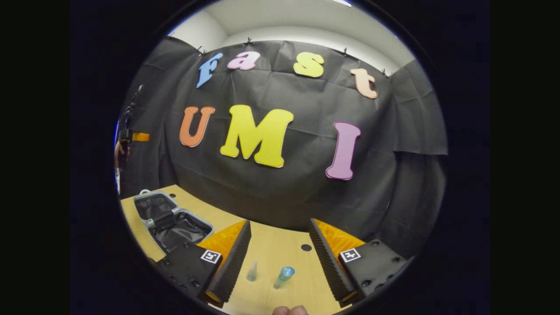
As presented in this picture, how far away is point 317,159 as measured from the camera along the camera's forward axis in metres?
0.645

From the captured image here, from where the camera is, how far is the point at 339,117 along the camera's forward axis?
610 millimetres

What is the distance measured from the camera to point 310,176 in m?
0.664

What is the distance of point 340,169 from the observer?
64.4cm

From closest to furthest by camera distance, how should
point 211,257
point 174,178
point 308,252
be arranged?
1. point 211,257
2. point 308,252
3. point 174,178

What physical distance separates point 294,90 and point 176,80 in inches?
32.34

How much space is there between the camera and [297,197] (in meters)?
0.697

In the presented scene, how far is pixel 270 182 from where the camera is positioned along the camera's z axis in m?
0.698

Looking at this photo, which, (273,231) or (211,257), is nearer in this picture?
(211,257)

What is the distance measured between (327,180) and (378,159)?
0.315 meters

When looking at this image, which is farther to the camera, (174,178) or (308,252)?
(174,178)

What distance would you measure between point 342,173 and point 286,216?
383 mm

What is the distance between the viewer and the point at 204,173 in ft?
2.492

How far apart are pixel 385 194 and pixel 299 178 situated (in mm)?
528

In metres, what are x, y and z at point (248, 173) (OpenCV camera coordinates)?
(-0.153, 0.014, 0.712)

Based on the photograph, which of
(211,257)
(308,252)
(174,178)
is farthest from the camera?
(174,178)

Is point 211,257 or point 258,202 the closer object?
point 211,257

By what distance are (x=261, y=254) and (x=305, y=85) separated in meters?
0.914

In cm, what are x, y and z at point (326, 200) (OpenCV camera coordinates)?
(24.0, 17.1, 68.8)

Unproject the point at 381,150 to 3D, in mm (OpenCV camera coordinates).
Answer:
(542, -121, 616)

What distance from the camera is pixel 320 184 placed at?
2.203 feet

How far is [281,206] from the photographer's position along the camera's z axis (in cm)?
72.3

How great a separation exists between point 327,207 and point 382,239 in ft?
1.736
